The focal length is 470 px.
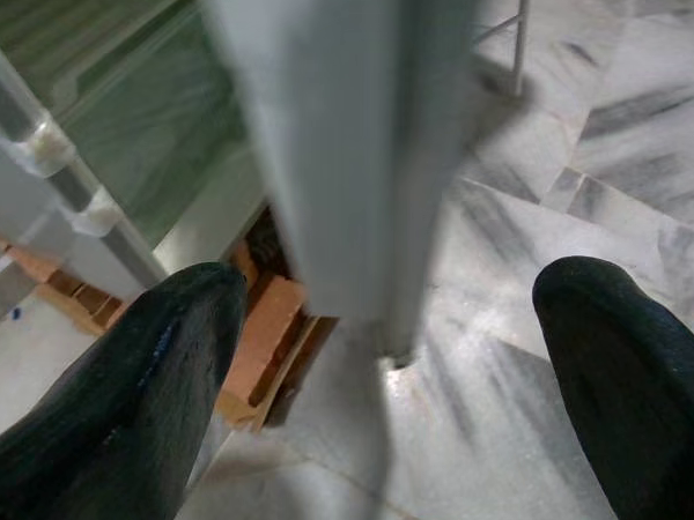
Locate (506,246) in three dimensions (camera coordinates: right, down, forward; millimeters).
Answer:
(307, -26, 904)

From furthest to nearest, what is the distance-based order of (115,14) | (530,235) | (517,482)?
(530,235)
(517,482)
(115,14)

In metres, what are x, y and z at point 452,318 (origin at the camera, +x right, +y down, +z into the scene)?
(0.188, 0.104, 0.835)

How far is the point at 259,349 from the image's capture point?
0.745 m

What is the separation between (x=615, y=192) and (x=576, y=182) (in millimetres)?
80

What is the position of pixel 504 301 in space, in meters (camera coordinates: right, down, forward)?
(0.286, 0.074, 0.848)

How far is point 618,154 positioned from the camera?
1020 mm

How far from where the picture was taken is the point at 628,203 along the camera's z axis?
3.117ft

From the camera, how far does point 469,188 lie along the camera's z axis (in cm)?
97.6

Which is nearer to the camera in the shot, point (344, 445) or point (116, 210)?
point (116, 210)

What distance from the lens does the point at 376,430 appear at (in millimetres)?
748

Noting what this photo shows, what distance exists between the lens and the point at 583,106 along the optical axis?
3.607 ft

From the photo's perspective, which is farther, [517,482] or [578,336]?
[517,482]

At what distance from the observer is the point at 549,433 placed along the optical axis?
736 millimetres

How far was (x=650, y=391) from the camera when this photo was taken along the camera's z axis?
0.214ft

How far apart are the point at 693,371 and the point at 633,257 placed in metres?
0.966

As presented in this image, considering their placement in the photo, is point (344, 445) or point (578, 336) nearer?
point (578, 336)

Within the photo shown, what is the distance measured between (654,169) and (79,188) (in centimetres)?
108.8

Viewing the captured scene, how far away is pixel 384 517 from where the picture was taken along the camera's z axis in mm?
691

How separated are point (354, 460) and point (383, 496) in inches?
2.58

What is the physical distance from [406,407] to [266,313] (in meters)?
0.274

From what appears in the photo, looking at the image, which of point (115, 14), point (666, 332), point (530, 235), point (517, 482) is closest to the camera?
point (666, 332)

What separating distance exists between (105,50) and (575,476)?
0.833m
